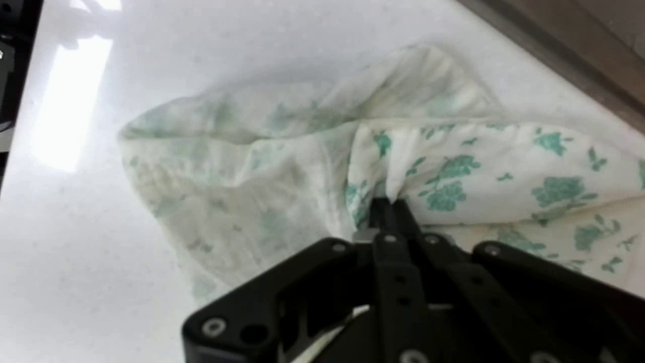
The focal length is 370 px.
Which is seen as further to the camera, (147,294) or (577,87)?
(147,294)

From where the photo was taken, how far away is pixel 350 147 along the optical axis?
159 millimetres

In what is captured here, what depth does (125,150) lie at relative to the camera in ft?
0.557

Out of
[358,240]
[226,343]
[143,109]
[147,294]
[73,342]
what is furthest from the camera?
[73,342]

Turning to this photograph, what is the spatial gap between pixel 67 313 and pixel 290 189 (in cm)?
16.6

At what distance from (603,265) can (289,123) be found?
0.158 meters

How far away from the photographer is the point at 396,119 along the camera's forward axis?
15.7 cm

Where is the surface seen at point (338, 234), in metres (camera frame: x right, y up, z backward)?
(0.007, -0.024, -0.170)

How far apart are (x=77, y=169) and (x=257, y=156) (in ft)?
0.300

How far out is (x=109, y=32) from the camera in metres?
0.152

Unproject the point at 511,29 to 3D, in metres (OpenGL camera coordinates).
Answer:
(0.076, 0.063, -0.152)

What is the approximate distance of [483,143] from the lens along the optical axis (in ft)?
0.508

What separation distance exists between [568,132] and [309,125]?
107mm

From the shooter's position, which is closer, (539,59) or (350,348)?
(350,348)

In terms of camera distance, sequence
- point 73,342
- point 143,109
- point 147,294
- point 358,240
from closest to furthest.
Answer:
point 358,240, point 143,109, point 147,294, point 73,342

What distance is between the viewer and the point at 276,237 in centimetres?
18.3

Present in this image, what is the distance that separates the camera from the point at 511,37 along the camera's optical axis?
15.3 cm

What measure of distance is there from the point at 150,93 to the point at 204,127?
27 millimetres

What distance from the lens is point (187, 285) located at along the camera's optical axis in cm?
20.4

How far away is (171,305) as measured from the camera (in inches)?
8.46

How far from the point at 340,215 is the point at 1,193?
17.3cm

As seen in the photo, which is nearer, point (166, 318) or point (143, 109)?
point (143, 109)

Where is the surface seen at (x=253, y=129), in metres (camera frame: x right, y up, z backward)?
(-0.031, 0.023, -0.162)
